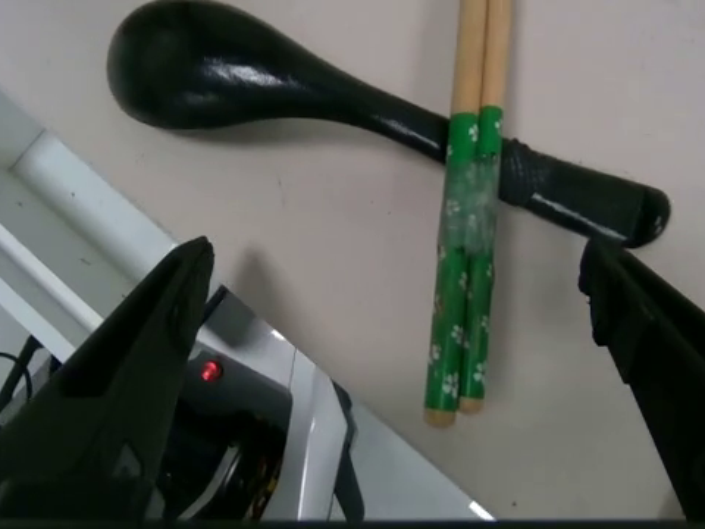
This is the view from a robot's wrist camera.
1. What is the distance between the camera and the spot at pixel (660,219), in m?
Roughly 0.129m.
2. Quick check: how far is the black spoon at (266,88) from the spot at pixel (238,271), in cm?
I get 5.5cm.
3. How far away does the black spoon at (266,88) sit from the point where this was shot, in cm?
12.8cm, roughly.
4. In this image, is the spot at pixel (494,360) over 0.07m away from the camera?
Yes.
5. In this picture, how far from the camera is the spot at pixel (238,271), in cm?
It's about 14.8cm away.
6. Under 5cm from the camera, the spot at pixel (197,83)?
No.
